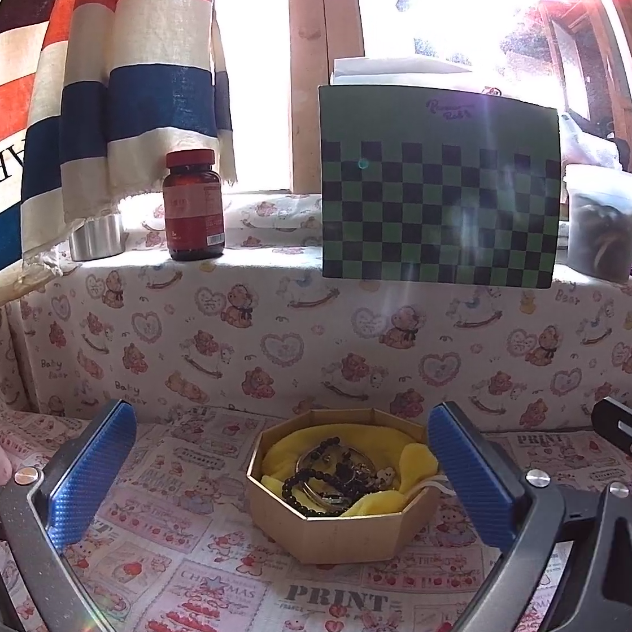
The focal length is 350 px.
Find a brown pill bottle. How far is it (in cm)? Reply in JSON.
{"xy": [194, 207], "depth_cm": 29.6}
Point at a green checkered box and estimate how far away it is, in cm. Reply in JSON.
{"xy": [439, 190], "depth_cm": 19.9}
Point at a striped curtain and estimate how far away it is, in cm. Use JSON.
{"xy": [56, 83], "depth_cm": 20.4}
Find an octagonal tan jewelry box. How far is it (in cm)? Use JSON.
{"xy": [340, 531], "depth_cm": 14.6}
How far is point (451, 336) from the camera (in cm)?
25.1
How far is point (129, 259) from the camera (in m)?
0.34
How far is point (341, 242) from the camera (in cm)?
22.7
